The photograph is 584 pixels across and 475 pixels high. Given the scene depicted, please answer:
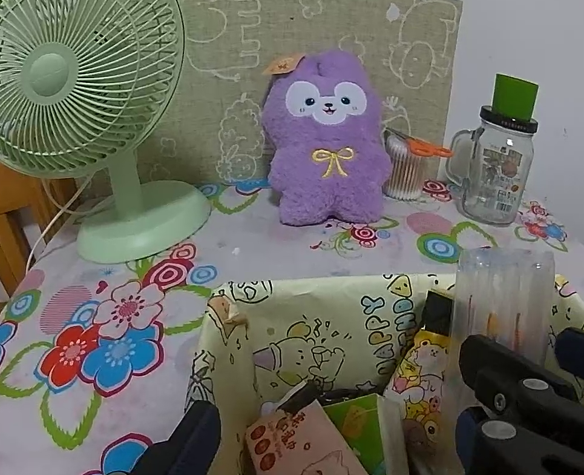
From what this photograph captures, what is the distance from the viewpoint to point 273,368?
0.629 feet

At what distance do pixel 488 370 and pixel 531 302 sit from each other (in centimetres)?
3.8

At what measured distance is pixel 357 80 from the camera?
1.363ft

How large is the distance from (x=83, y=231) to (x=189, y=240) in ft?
0.458

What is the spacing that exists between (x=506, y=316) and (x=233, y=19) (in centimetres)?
45.9

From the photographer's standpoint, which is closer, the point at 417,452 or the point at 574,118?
the point at 417,452

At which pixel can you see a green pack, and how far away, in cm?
(362,430), 13.1 cm

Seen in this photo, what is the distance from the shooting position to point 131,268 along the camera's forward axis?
36.0 centimetres

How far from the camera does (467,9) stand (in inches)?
15.95

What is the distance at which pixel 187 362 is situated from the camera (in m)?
0.255

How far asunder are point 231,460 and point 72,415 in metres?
0.162

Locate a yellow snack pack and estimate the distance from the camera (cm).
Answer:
(423, 369), 15.0 cm

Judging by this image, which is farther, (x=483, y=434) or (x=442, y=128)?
(x=442, y=128)

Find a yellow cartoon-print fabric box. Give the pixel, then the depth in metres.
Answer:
(235, 345), 0.166 metres

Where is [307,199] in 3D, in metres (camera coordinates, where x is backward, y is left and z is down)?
(-0.395, -0.016, -0.040)

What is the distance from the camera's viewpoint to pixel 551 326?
170mm

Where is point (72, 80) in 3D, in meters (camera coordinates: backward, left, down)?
(-0.238, 0.172, -0.130)

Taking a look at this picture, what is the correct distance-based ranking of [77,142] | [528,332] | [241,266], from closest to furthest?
[528,332], [77,142], [241,266]

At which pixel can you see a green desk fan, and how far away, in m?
[90, 103], 0.257 m

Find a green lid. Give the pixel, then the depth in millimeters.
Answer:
(515, 99), 346 millimeters

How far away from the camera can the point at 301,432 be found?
137 millimetres

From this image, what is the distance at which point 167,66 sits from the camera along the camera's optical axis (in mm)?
277

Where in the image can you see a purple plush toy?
(326, 145)
